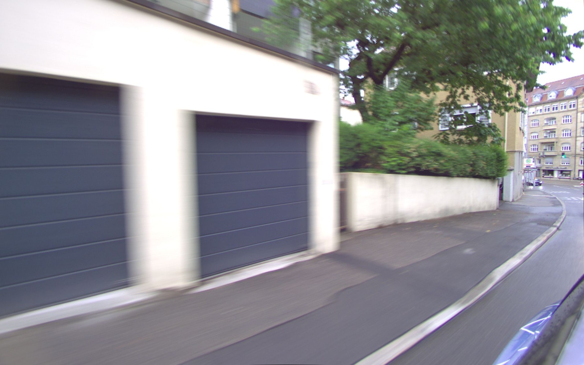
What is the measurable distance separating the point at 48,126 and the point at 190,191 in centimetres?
166

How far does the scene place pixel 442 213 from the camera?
402 inches

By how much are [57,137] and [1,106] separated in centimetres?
49

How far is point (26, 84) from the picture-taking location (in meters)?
2.91

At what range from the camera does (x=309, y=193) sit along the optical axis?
5491mm

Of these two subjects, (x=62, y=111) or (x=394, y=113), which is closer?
(x=62, y=111)

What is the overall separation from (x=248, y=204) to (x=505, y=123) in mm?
20058

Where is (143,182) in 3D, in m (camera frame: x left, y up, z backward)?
(1.67, -0.04, -3.50)

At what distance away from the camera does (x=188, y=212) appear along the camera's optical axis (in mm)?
4091

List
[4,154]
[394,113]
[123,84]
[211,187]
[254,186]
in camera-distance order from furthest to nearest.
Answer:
[394,113]
[254,186]
[211,187]
[123,84]
[4,154]

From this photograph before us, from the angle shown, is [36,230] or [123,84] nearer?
[36,230]

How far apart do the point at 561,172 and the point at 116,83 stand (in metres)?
106

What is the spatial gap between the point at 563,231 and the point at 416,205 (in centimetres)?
440

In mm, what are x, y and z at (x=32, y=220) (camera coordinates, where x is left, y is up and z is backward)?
(2541, -397, -3003)

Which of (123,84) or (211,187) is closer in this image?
(123,84)

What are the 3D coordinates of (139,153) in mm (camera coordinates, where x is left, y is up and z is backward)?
(1712, 281, -3472)

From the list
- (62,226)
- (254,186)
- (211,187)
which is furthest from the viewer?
(254,186)

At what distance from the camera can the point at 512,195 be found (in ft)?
58.6

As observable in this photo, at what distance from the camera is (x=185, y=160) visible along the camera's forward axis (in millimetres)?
4065

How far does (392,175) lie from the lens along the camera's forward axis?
8.09m

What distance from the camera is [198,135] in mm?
4141

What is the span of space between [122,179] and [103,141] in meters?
0.44

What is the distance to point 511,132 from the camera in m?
18.4
